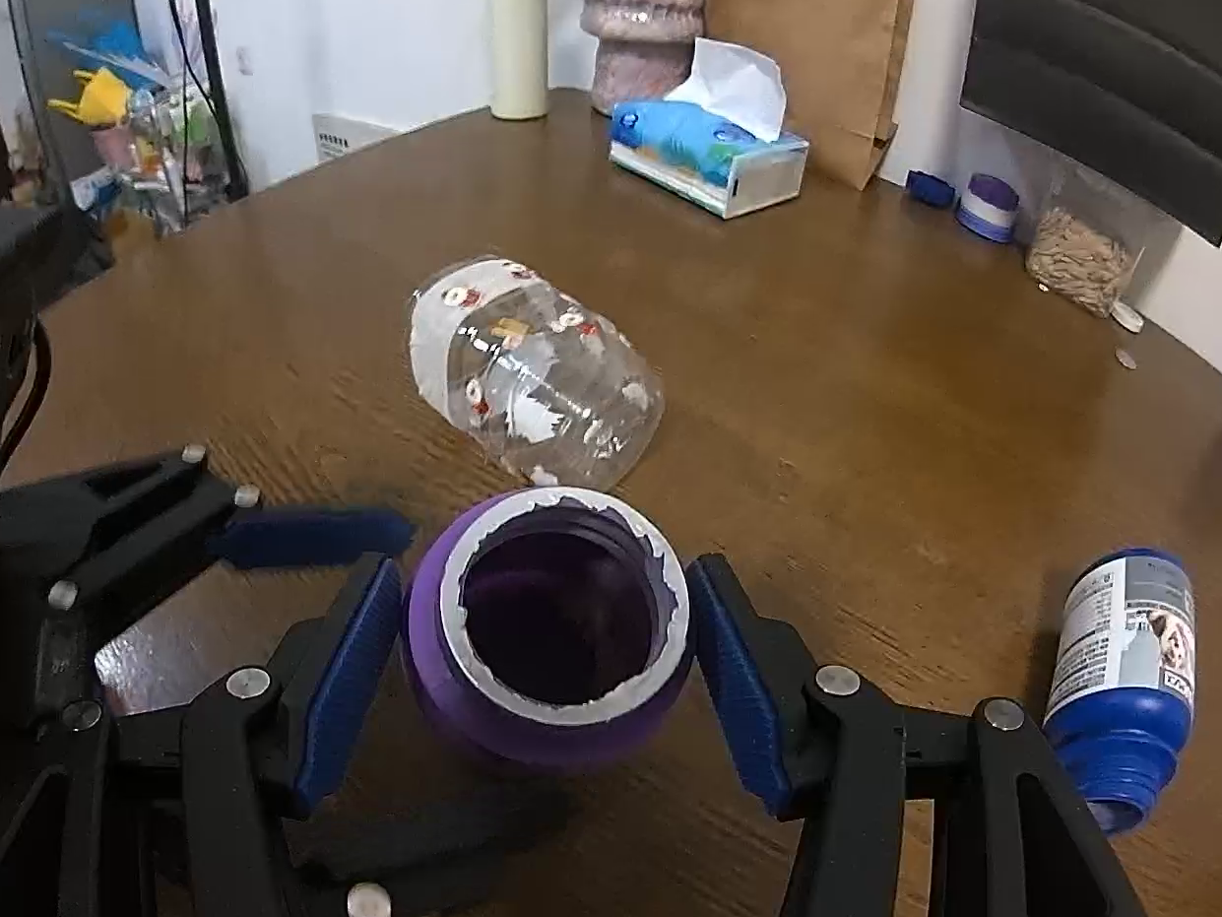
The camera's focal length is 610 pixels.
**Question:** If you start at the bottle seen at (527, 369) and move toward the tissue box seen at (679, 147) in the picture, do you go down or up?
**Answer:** up

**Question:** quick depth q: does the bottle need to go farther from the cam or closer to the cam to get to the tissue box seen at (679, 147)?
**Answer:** farther

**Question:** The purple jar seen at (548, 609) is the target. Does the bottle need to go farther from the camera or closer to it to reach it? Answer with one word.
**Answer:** closer

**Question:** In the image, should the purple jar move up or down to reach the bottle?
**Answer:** up

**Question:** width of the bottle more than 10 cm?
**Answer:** no

